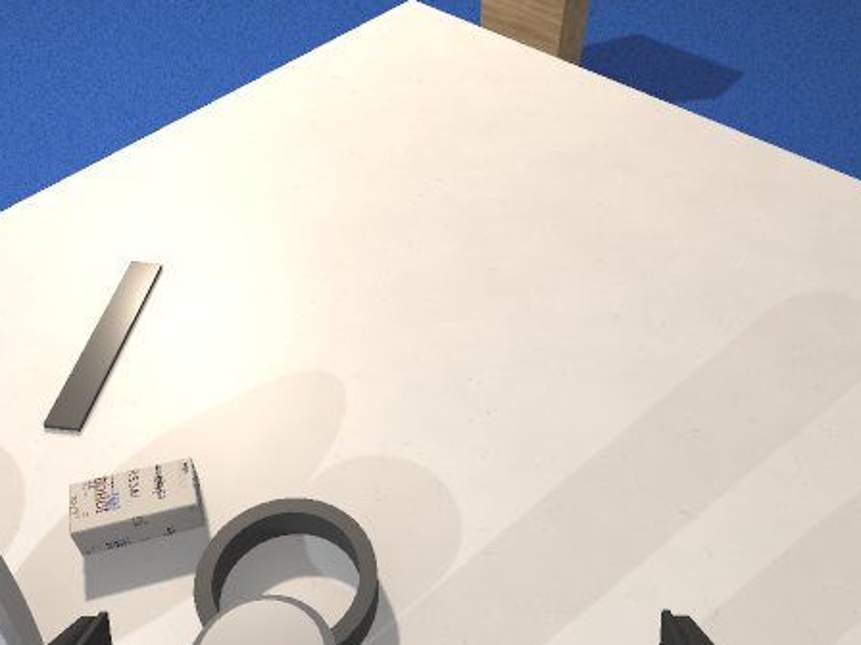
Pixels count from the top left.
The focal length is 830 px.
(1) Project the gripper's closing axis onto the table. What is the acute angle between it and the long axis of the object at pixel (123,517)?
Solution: 18°
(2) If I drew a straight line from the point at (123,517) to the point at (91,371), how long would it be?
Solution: 13.6 cm
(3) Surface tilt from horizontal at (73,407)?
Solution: 1°
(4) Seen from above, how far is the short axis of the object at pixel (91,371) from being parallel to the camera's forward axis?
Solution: 83°
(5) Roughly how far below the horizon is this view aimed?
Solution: 46°
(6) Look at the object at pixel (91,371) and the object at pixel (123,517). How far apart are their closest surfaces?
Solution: 5.7 cm
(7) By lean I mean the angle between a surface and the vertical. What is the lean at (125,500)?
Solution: 90°
